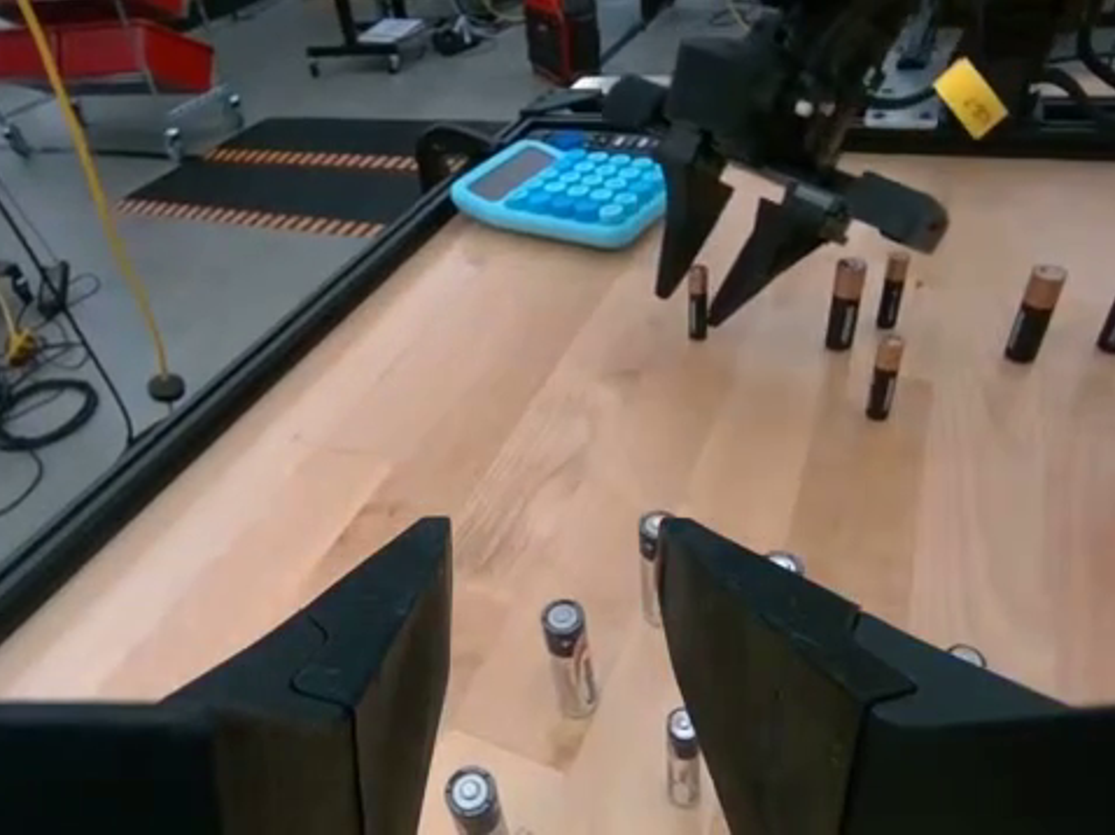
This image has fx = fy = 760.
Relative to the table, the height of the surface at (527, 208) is 0.022 m.
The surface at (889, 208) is 0.094 m above the table.
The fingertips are 0.170 m off the table.
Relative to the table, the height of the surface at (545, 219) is 0.018 m.
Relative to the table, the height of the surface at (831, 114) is 0.117 m.
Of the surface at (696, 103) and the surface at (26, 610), the surface at (696, 103) is higher.
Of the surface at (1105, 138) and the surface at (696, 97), the surface at (1105, 138) is lower.
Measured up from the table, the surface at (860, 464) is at 0.000 m.
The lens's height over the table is 0.256 m.
